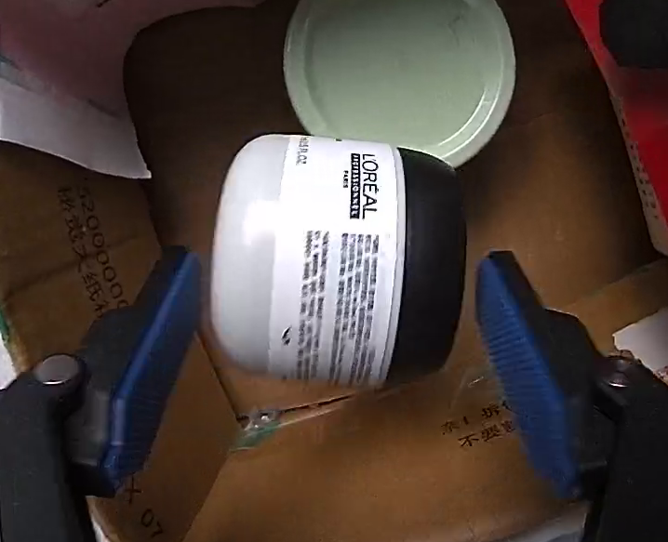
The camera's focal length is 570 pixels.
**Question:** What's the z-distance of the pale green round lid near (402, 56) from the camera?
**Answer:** The pale green round lid near (402, 56) sits about 0.151 metres away.

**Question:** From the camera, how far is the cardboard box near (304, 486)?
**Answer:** It's 0.161 metres away.

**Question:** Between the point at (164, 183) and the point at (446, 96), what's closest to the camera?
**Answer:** The point at (446, 96) is the nearer one.

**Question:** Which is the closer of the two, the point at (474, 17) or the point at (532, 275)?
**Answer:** The closer one is the point at (474, 17).

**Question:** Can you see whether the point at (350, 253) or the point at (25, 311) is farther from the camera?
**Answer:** The point at (25, 311).

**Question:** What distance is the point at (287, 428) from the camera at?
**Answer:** The camera is 0.197 metres from the point at (287, 428).

